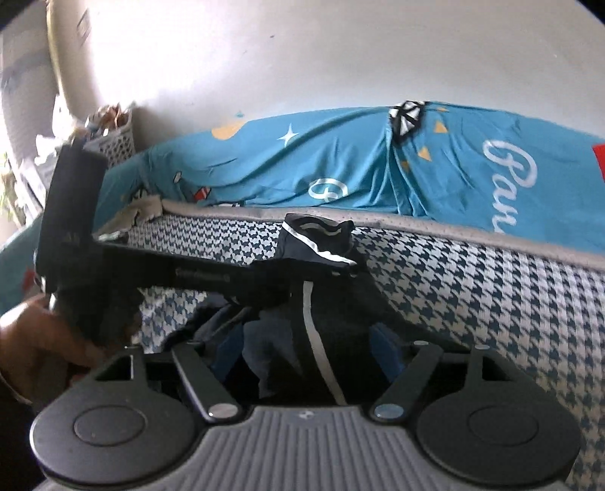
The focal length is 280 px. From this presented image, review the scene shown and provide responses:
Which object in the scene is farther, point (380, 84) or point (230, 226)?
point (230, 226)

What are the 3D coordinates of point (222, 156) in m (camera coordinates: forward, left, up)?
(0.563, 0.179, 0.227)

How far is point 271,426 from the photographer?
0.171 feet

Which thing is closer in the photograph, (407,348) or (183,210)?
(407,348)

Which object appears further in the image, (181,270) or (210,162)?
(210,162)

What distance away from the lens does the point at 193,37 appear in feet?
1.641

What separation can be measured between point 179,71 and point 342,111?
1.692 ft

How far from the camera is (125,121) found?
0.725 m

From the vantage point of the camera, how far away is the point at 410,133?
35.8 centimetres

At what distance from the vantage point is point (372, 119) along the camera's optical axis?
385 mm

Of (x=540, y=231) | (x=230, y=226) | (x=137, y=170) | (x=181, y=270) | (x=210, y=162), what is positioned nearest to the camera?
(x=181, y=270)

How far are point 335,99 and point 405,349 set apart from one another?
1.647ft

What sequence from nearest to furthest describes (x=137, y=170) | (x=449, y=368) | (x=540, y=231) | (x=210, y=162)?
(x=449, y=368), (x=540, y=231), (x=210, y=162), (x=137, y=170)

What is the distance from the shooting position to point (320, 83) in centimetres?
45.8

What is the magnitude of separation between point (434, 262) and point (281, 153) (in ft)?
1.058

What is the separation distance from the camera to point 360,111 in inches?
15.59

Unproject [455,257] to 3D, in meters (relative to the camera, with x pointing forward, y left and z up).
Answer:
(0.321, -0.191, 0.005)

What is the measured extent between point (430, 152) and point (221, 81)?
0.504 meters

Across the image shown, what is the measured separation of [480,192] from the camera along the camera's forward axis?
0.331 metres

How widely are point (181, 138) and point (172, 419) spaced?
752mm

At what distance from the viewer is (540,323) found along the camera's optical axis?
212 mm

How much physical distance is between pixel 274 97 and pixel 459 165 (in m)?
0.396

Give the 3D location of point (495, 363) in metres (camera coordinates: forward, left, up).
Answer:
(0.068, -0.059, -0.032)
